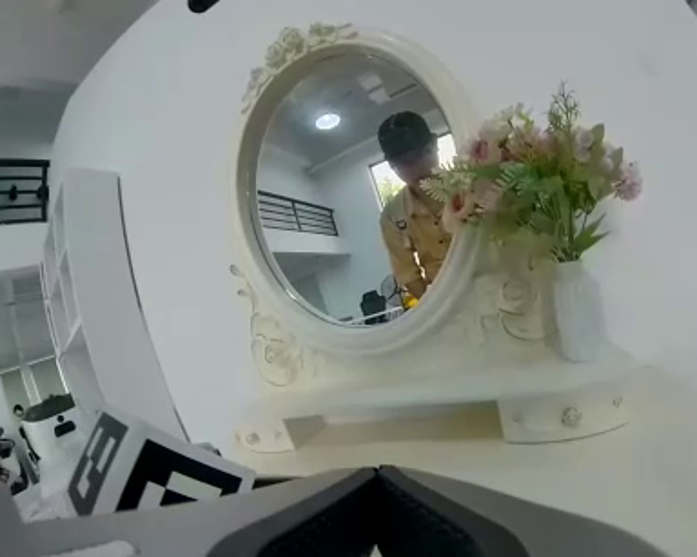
Q: Checking: how far is point (471, 276) from my camera right now, in cm? No need to be exact.
A: 40 cm
Q: Tell me the distance between the camera and point (284, 429). (in cm) No need to be exact.
A: 47 cm
Q: I'd like to know which is nearer the camera: point (589, 441) or point (614, 262).
A: Point (589, 441)
Q: nearer the camera? point (601, 499) or point (427, 352)
A: Point (601, 499)
Q: Give me the depth of point (618, 249). (in cm) No need to be exact.
A: 29 cm
Q: If you stretched a string from point (471, 276) straight to point (427, 352), how long would it be, in cm? No need to be exact.
A: 15 cm
